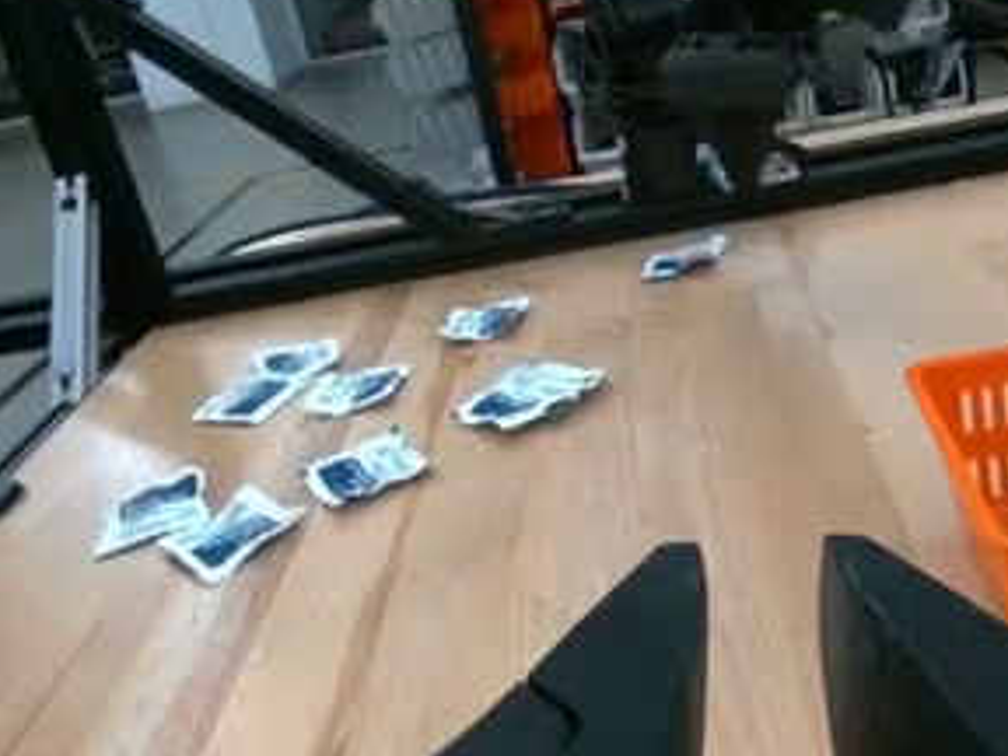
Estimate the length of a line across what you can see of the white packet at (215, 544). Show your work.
Real span ≈ 4.4 cm
Opposite edges: (184, 566), (273, 505)
Span in the image = √((273 - 184)² + (566 - 505)²) = 108 px
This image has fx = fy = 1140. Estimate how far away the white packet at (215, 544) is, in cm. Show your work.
Distance from the camera = focal length · real span / span in the image = 1140 · 4.4 / 108 = 46.4 cm
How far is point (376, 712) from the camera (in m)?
0.36
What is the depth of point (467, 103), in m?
3.10
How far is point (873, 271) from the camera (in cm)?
61.5
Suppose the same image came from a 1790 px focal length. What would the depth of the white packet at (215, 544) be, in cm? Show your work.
Distance from the camera = focal length · real span / span in the image = 1790 · 4.4 / 108 = 72.9 cm
